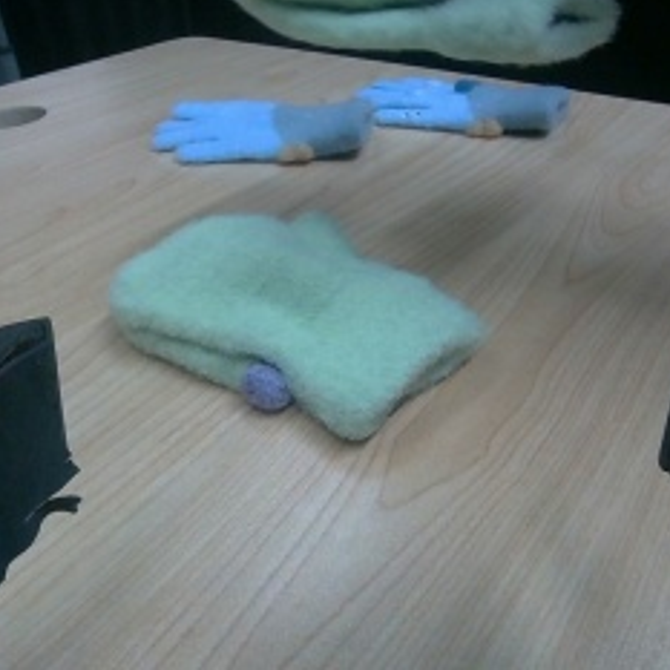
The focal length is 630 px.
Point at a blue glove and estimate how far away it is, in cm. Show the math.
Pixel: (234, 130)
Edges: (156, 133), (369, 130)
Apparent size = sqrt((369 - 156)^2 + (133 - 130)^2) = 213 px
Physical size ≈ 12.8 cm
Depth = focal length * physical size / apparent size = 630 * 12.8 / 213 = 37.9 cm
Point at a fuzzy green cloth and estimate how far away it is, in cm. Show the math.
Pixel: (251, 288)
Edges: (157, 248), (443, 376)
Apparent size = sqrt((443 - 157)^2 + (376 - 248)^2) = 313 px
Physical size ≈ 10.5 cm
Depth = focal length * physical size / apparent size = 630 * 10.5 / 313 = 21.1 cm
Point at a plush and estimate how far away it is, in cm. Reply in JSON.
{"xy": [496, 21], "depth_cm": 17.8}
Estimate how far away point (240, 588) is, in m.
0.141
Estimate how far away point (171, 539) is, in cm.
15.2
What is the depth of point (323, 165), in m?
0.340
